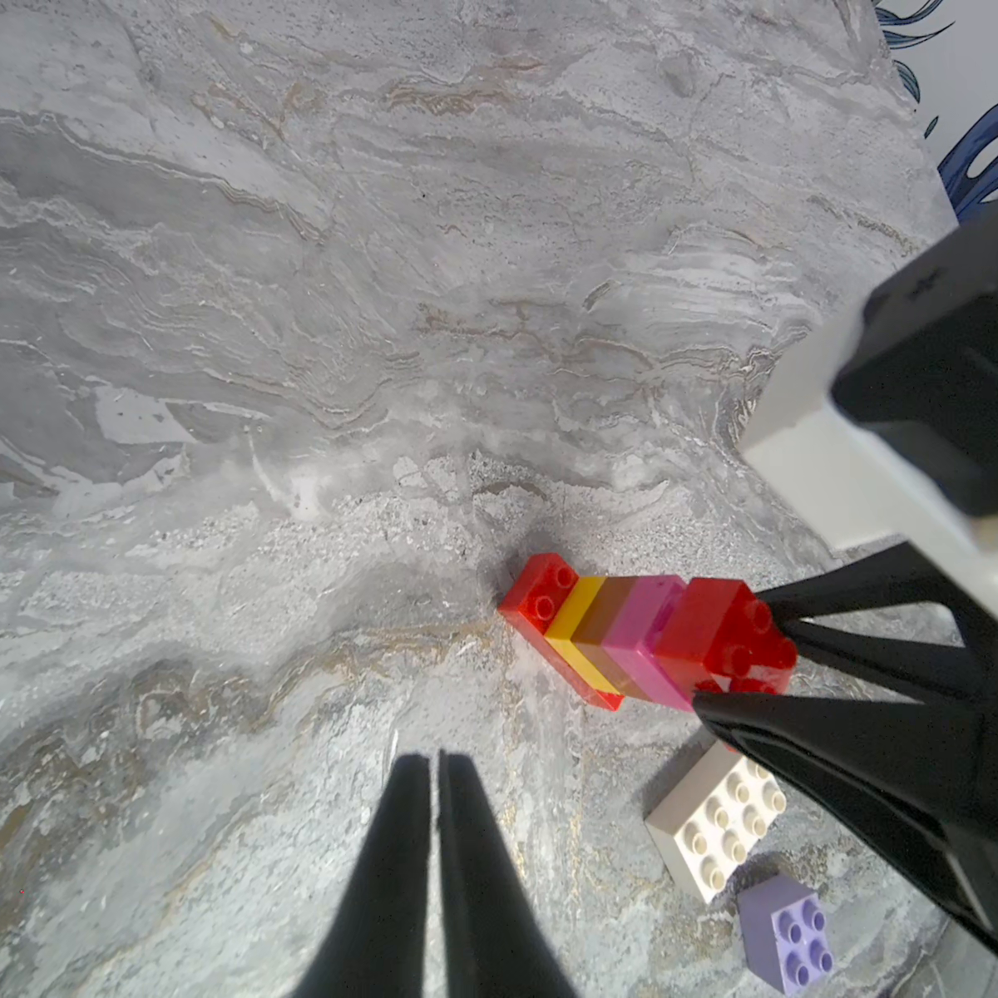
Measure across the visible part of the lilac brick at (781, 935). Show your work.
True size ≈ 3.7 cm
Opposite edges: (743, 943), (825, 927)
Size in the image = √((825 − 743)² + (943 − 927)²) = 84 px
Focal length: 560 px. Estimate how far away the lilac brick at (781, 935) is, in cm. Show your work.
Distance = focal length × true size / size in the image = 560 × 3.7 / 84 = 24.7 cm
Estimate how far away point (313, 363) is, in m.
0.240
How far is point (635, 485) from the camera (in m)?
0.293
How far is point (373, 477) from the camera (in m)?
0.241
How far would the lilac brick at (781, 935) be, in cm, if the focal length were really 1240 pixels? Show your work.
Distance = focal length × true size / size in the image = 1240 × 3.7 / 84 = 54.6 cm
